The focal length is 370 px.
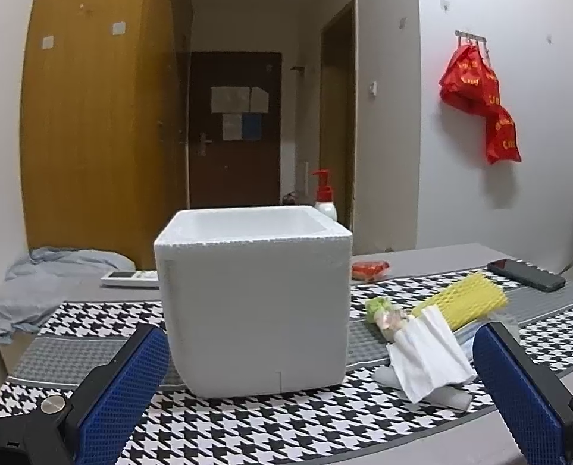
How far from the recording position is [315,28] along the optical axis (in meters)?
3.08

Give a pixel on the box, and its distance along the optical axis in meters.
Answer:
(259, 304), 0.319 meters

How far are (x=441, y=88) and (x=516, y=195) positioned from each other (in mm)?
773

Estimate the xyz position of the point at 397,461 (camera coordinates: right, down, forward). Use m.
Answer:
(0.084, 0.187, 0.245)

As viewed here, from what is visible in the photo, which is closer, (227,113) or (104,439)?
(104,439)

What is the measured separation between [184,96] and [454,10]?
2.83 m

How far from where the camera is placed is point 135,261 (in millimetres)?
1556

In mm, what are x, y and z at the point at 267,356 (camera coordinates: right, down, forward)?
(-19, 117, 332)

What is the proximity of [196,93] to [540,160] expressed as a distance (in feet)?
11.22

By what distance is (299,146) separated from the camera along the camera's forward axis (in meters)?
3.86

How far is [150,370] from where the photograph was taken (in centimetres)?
10.1

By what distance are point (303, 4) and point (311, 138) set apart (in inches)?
63.71

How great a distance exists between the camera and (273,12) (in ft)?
12.09

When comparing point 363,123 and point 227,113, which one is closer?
point 363,123

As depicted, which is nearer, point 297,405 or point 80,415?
point 80,415

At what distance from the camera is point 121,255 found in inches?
60.33

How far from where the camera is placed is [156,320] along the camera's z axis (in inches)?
19.86

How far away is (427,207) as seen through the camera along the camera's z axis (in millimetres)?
1635
